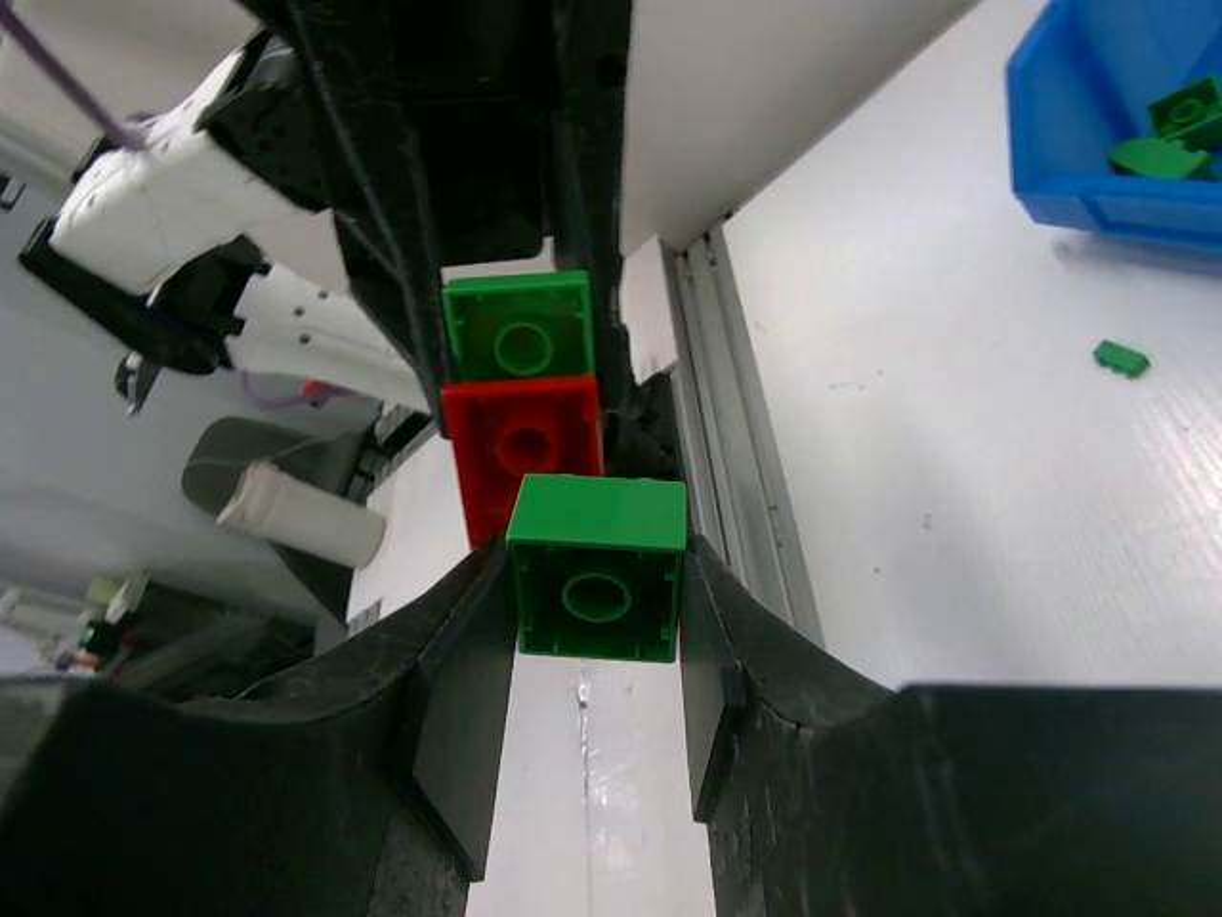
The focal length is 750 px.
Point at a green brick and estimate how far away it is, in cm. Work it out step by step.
Location: (524, 325)
Opposite edges: (450, 332), (591, 322)
Apparent span = sqrt((591 - 450)^2 + (332 - 322)^2) = 141 px
Actual span: about 3.1 cm
Depth = focal length * actual span / apparent span = 750 * 3.1 / 141 = 16.5 cm
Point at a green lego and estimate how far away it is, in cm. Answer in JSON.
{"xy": [596, 543], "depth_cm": 13.0}
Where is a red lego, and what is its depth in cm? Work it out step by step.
Location: (520, 428)
Opposite edges: (457, 467), (601, 439)
Apparent span = sqrt((601 - 457)^2 + (467 - 439)^2) = 147 px
Actual span: about 3.2 cm
Depth = focal length * actual span / apparent span = 750 * 3.2 / 147 = 16.3 cm
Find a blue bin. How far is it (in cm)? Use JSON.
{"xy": [1089, 71], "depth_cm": 39.2}
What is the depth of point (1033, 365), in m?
0.423
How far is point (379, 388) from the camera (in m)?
0.528
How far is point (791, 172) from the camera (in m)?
0.678
